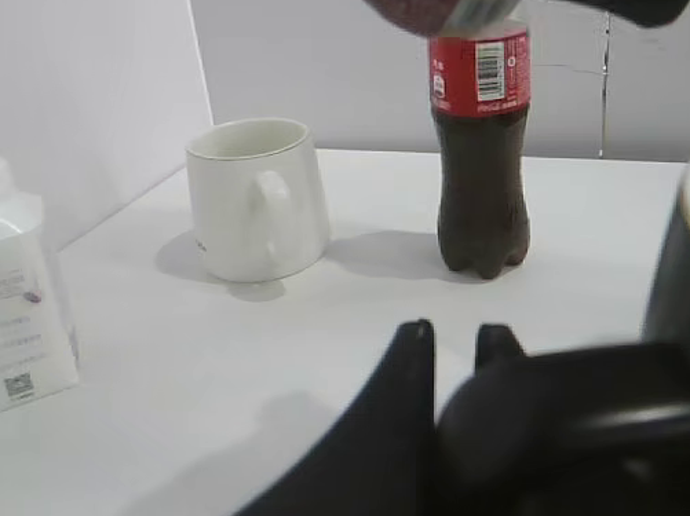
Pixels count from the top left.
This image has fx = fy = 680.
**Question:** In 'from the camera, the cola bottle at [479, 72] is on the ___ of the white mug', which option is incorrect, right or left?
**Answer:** Left.

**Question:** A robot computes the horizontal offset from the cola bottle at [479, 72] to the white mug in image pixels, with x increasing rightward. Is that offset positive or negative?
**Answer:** Negative.

